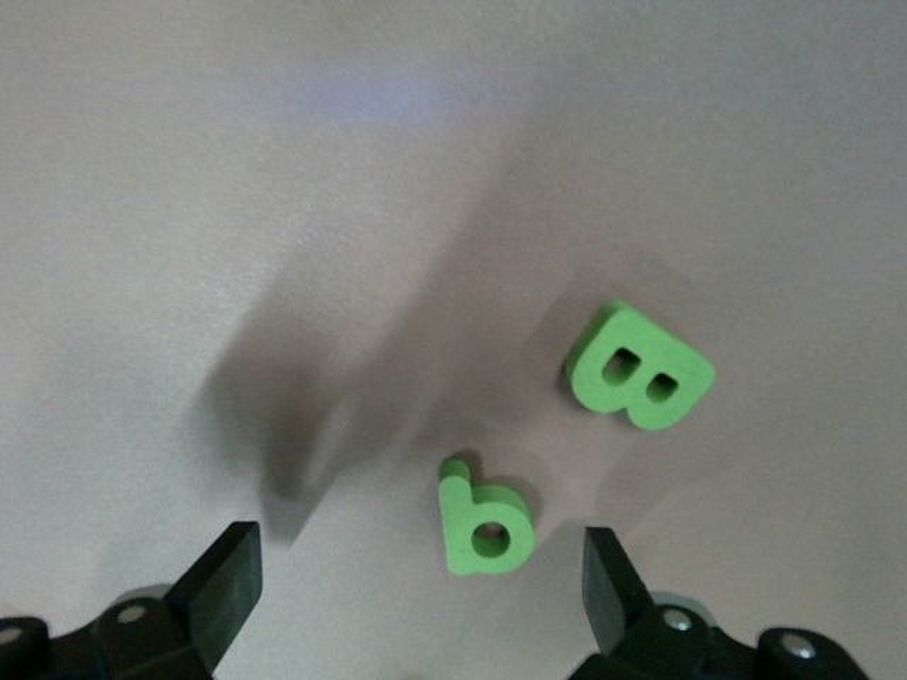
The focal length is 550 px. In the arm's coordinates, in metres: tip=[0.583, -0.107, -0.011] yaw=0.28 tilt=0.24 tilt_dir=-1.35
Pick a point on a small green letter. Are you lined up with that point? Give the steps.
Small green letter: pixel (471, 509)
Where the gripper would land: (423, 553)
Error right in the image ≈ 0.014 m
Error up in the image ≈ 0.025 m
Image right, in the arm's axes = (cos(yaw), sin(yaw)) = (cos(0.28), sin(0.28)) = (0.961, 0.276)
Image up, in the arm's axes = (-sin(yaw), cos(yaw)) = (-0.276, 0.961)
Move = error right · image right + error up · image up = 0.014 · (0.961, 0.276) + 0.025 · (-0.276, 0.961) = (0.007, 0.028) m
Goal = tip + move = (0.583, -0.107) + (0.007, 0.028) = (0.590, -0.079) m
Distance to move = √(0.007² + 0.028²) = 0.029 m
Lined up (within 0.02 m)? 0.029 ≥ 0.02, so no
